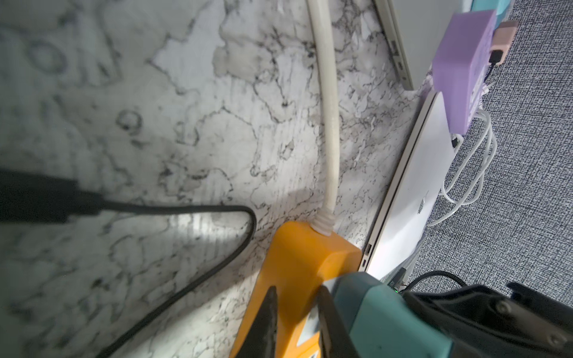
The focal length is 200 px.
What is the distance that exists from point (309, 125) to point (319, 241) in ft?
0.164

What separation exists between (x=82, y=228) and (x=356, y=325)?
0.105 metres

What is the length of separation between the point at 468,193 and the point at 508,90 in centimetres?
24.3

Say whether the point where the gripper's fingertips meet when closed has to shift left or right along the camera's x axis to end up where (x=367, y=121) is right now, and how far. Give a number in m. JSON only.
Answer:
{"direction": "right", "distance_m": 0.048}

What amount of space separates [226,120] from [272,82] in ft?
0.068

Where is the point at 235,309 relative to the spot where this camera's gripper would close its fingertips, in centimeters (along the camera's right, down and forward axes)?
(-2.8, 0.7, 0.1)

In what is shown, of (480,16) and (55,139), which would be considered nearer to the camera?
(55,139)

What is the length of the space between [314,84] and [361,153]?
67 mm

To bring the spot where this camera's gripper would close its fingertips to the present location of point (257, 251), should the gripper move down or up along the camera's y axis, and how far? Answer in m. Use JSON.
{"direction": "up", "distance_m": 0.020}

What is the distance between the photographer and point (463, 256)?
55.9cm

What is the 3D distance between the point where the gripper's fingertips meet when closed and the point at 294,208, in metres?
0.038

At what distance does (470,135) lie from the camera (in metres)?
0.484

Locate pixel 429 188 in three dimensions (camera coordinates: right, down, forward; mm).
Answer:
(198, 8, 289)

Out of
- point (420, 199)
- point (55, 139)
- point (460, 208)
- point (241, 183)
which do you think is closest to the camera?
point (55, 139)

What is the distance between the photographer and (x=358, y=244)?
0.636 feet

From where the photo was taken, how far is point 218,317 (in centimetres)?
9.0

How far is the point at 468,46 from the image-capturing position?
167mm

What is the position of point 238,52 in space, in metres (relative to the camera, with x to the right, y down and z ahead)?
(-0.016, -0.036, 0.059)

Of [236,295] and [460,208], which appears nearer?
[236,295]

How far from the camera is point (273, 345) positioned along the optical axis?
7.8cm

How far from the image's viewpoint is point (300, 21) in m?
0.069

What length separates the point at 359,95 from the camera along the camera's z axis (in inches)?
4.34

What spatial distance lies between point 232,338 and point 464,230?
0.680 meters

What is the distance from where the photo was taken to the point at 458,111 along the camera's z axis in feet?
0.727

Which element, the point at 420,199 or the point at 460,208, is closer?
the point at 420,199

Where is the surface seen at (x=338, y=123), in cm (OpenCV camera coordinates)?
(2.2, -2.6, 9.6)

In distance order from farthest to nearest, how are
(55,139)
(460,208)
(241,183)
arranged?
(460,208), (241,183), (55,139)
